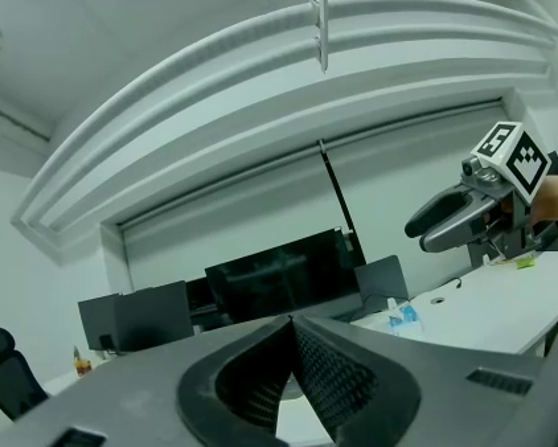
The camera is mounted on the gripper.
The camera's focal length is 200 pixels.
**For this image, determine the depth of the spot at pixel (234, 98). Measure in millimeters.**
About 1027 mm

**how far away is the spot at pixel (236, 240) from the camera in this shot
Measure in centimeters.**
About 127.7 cm

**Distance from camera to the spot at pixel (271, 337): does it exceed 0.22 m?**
Nope

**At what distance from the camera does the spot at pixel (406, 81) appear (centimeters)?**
About 98.7 cm

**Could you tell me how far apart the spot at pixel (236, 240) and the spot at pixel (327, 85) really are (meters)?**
About 1.088 m

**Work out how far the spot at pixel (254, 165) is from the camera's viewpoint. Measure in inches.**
About 49.8 in

